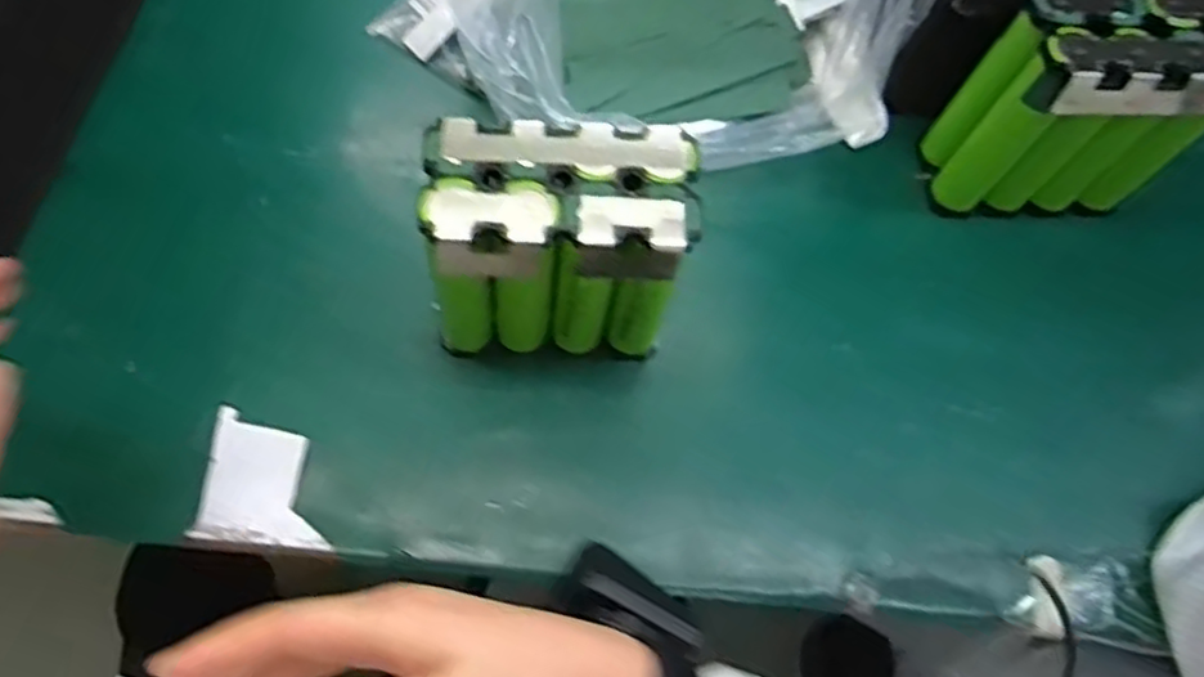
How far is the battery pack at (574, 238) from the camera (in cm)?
46.9
